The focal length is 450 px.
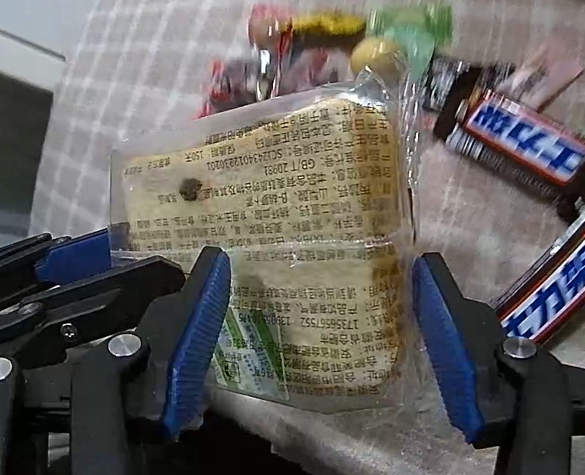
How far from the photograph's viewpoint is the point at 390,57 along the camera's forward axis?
204 mm

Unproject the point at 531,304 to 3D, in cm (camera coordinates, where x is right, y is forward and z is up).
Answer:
(9.2, 15.5, -3.0)

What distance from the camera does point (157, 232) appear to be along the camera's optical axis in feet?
0.483

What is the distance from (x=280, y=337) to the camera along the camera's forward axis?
12.3 cm

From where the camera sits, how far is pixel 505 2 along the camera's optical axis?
182 millimetres

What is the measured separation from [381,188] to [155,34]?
314 millimetres

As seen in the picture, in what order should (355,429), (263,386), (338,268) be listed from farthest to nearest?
(355,429), (263,386), (338,268)

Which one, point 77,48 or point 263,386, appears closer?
point 263,386

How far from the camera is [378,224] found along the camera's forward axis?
4.12 inches

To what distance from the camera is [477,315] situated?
91 millimetres

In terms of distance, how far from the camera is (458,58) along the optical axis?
0.646 feet

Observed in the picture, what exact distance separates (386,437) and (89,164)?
324mm

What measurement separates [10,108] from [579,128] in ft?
1.822

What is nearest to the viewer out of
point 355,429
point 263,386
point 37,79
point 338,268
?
point 338,268

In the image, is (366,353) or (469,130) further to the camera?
(469,130)

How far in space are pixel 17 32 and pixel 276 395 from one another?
464 millimetres

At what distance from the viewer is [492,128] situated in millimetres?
169

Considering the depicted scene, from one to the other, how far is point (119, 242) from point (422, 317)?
11.3 cm

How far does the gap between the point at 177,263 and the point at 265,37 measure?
171 mm

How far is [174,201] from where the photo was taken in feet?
0.458

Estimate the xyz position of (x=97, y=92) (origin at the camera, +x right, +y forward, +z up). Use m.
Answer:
(-0.188, 0.378, 0.130)

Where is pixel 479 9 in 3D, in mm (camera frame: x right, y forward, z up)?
(96, 190, 113)

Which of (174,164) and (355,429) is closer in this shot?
(174,164)
